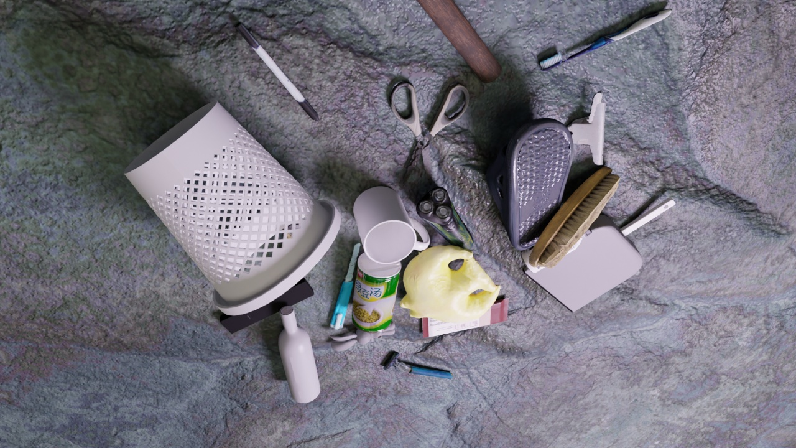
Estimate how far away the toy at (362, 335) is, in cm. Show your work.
Opposite edges: (330, 345), (395, 328)
Real size parallel to the image plane ≈ 11.4 cm
Apparent size = √((395 − 330)² + (345 − 328)²) = 67 px
Focal length ≈ 570 px
Distance from the camera = focal length × real size / apparent size = 570 × 11.4 / 67 = 97.0 cm
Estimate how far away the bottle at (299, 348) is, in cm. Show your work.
Opposite edges: (285, 306), (309, 402)
Real size parallel to the image plane ≈ 16.4 cm
Apparent size = √((309 − 285)² + (402 − 306)²) = 99 px
Distance from the camera = focal length × real size / apparent size = 570 × 16.4 / 99 = 94.4 cm
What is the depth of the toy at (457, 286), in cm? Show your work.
Opposite edges: (404, 287), (500, 287)
Real size parallel to the image plane ≈ 15.5 cm
Apparent size = 500 − 404 = 96 px
Distance from the camera = focal length × real size / apparent size = 570 × 15.5 / 96 = 92.0 cm
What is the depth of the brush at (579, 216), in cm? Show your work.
Opposite edges: (611, 169), (531, 266)
Real size parallel to the image plane ≈ 19.3 cm
Apparent size = √((611 − 531)² + (266 − 169)²) = 126 px
Distance from the camera = focal length × real size / apparent size = 570 × 19.3 / 126 = 87.3 cm
